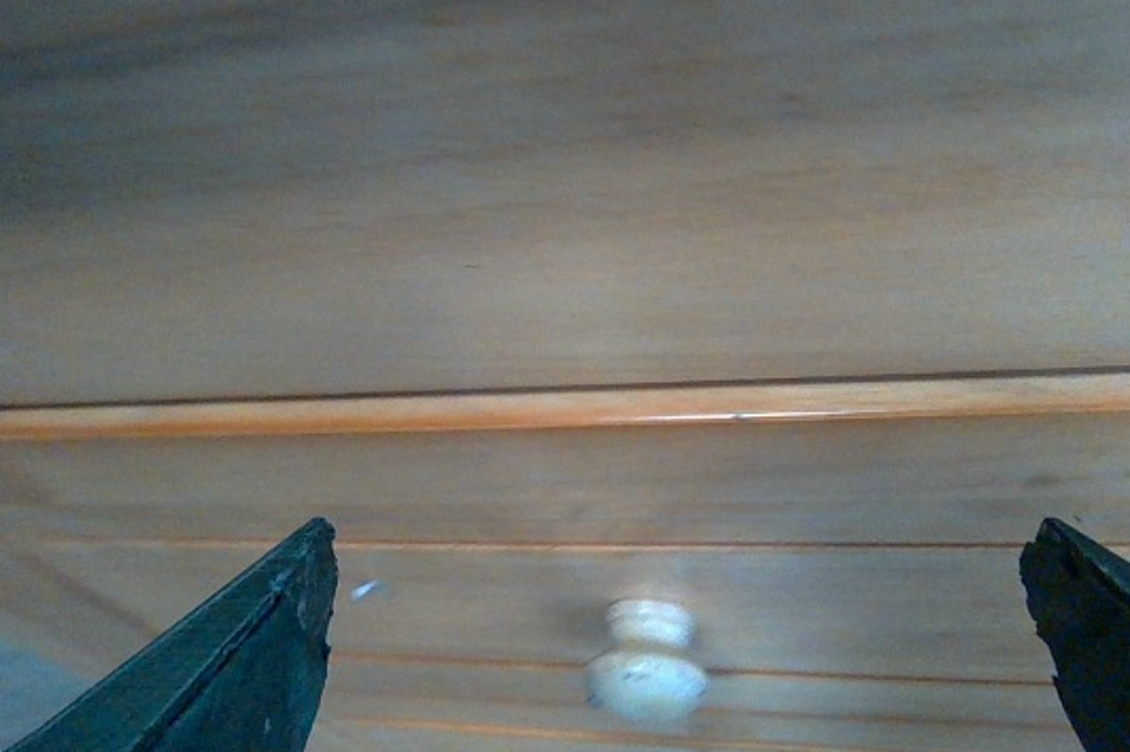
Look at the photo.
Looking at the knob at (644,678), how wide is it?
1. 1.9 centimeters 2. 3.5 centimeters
1
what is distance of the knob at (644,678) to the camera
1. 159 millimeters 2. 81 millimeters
1
